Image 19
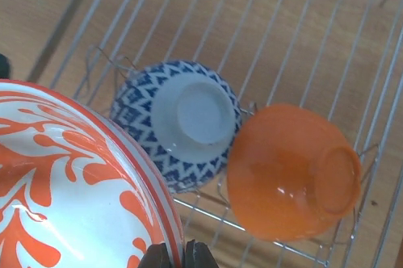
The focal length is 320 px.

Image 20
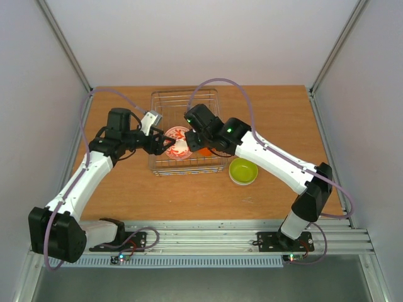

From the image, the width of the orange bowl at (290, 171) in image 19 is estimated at ten centimetres.
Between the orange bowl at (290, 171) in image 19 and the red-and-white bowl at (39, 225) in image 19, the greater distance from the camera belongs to the orange bowl.
